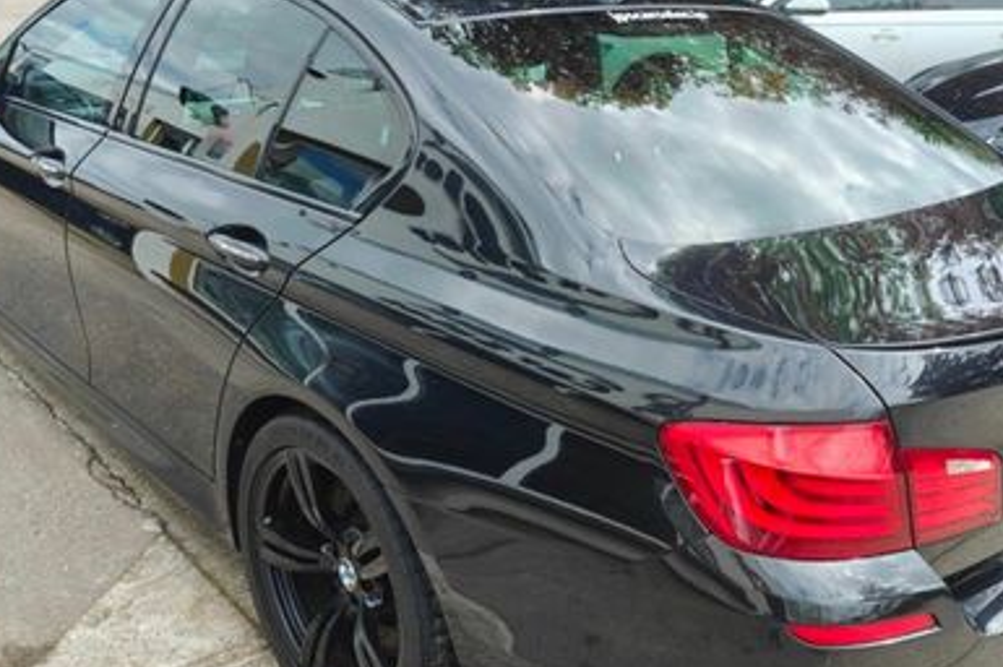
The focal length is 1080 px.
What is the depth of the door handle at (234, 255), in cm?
211.2
